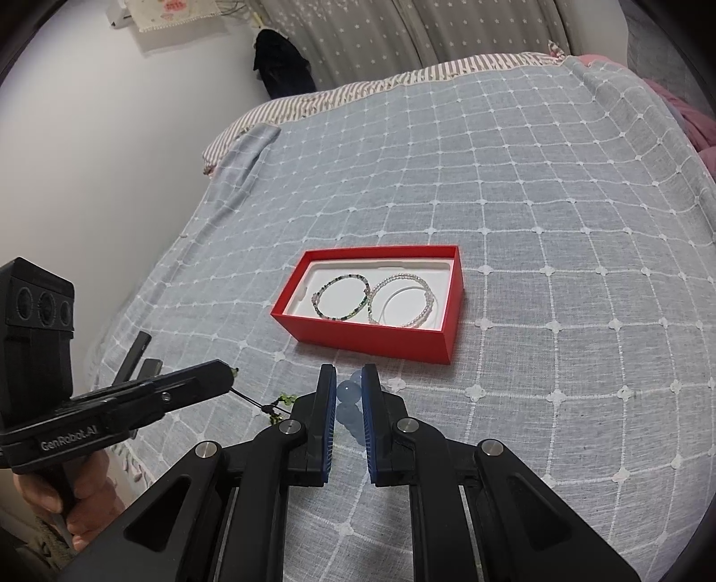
What's the distance from my viewpoint to the red box, in metres? No need to be exact. Leave out the unit.
0.24

